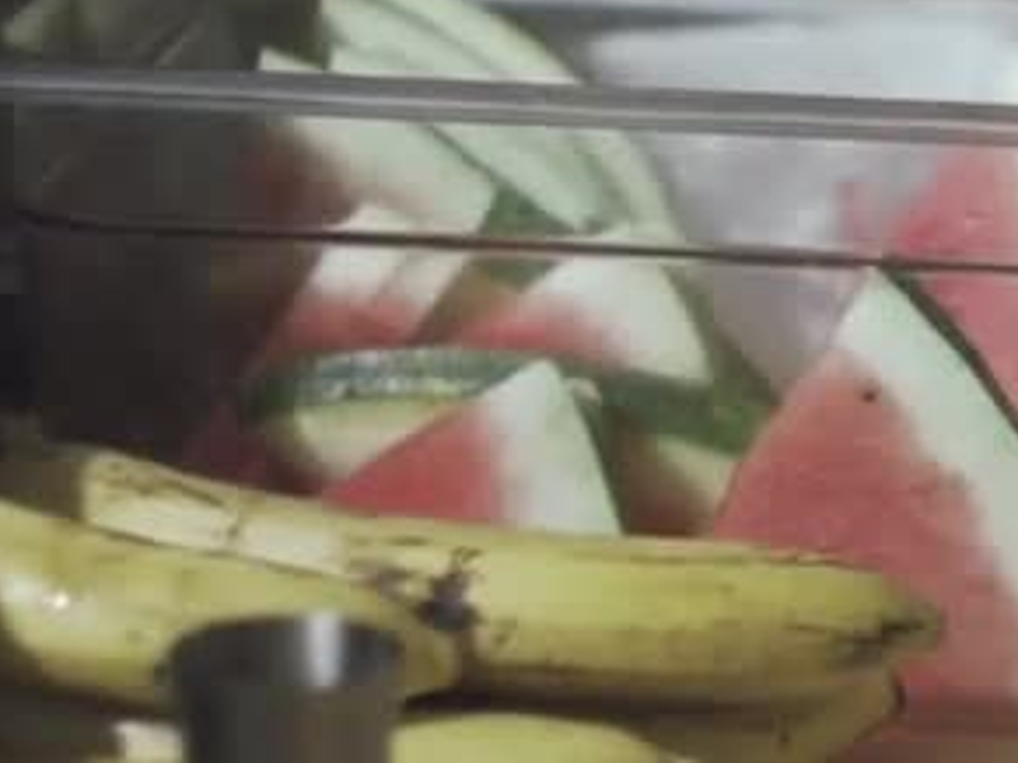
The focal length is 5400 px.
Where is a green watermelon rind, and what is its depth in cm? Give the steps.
Pixel: (491, 369)
Endpoints: (246, 390), (764, 411)
Apparent span = sqrt((764 - 246)**2 + (411 - 390)**2) = 518 px
Real span ~ 10.7 cm
Distance from the camera = focal length * real span / apparent span = 5400 * 10.7 / 518 = 111.5 cm
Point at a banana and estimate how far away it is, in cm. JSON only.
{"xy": [526, 589], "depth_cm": 100.0}
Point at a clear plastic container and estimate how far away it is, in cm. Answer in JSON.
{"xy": [757, 155], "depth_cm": 115.8}
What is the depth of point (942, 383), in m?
1.092
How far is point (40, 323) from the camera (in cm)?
113.3
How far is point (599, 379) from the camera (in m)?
1.105
